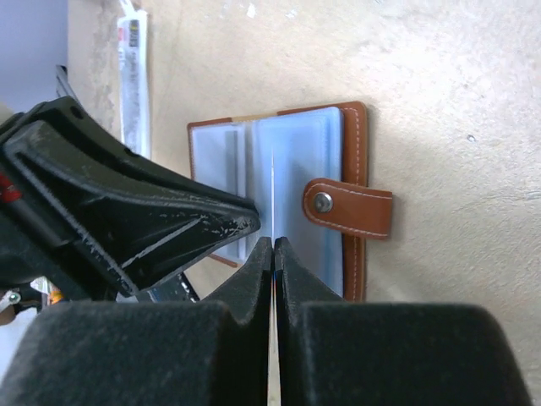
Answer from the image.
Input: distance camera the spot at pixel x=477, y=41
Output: 11.7 cm
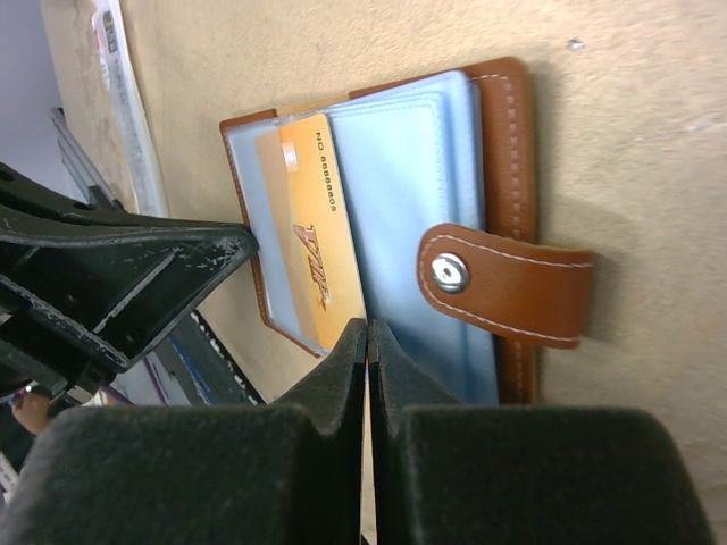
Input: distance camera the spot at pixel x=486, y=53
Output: 10.3 cm
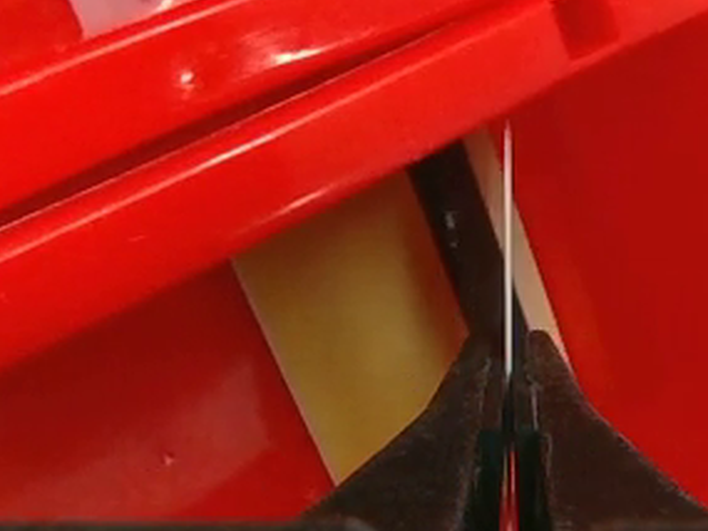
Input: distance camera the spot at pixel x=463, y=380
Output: 11.7 cm
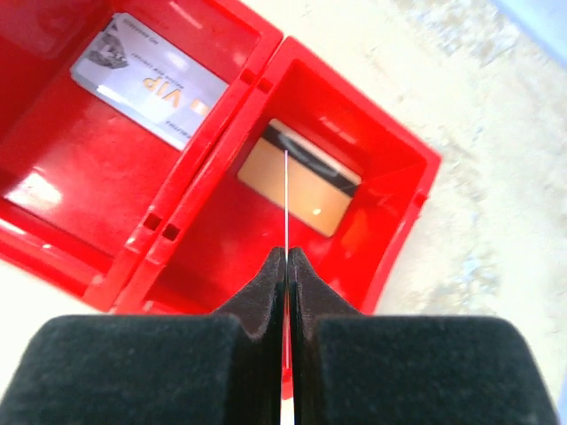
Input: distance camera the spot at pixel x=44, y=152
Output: 21.4 cm
